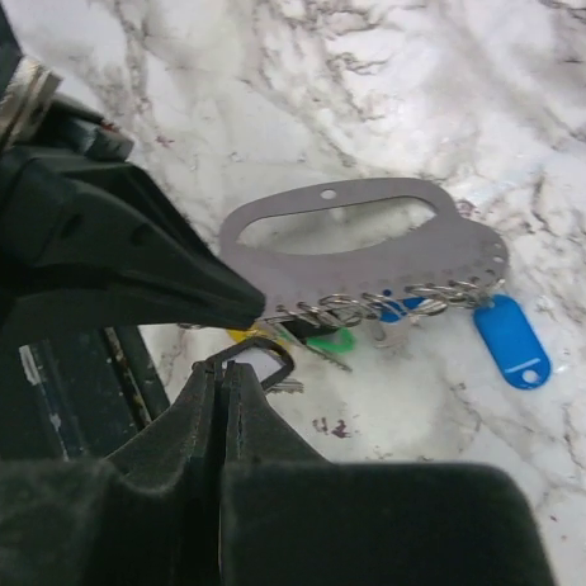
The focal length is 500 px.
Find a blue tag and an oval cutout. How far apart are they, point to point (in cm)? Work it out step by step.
Blue tag: pixel (504, 326), depth: about 24.2 cm
Oval cutout: pixel (340, 228), depth: about 28.4 cm
Difference in the image plane: about 9.1 cm
Depth difference = 28.4 - 24.2 = 4.2 cm
Distance = sqrt(difference in the image plane^2 + depth difference^2) = sqrt(9.1^2 + 4.2^2) = 10.0 cm
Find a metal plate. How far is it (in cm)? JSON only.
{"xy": [453, 247], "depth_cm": 24.0}
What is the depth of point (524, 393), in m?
0.240
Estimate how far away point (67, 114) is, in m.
0.152
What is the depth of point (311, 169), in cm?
29.4
